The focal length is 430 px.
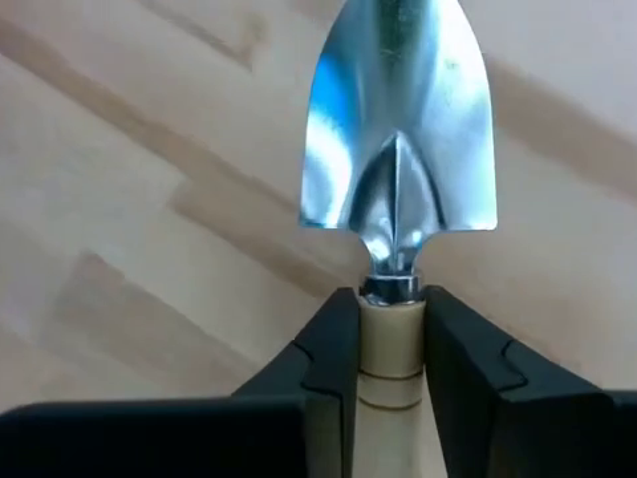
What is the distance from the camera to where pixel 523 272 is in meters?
0.134

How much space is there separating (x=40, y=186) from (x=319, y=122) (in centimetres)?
12.6

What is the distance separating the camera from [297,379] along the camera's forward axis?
6.3 cm

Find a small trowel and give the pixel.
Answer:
[397, 148]

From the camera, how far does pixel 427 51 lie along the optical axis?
0.314 feet

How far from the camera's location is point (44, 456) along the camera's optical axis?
0.120 ft

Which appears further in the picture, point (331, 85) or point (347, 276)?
point (347, 276)

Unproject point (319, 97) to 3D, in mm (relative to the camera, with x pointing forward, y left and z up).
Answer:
(103, 0, 33)

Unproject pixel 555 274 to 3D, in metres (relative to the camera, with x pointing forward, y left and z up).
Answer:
(0.132, -0.076, -0.011)

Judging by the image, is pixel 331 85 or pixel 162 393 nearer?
pixel 331 85

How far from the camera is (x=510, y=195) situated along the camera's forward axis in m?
0.135

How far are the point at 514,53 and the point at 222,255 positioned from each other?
0.119m

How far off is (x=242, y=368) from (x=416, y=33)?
4.72 inches

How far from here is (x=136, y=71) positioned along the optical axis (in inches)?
6.41

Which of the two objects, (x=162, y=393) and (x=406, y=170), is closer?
(x=406, y=170)

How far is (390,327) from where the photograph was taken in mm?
97

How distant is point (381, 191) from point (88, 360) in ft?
0.440

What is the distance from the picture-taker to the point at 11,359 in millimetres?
176
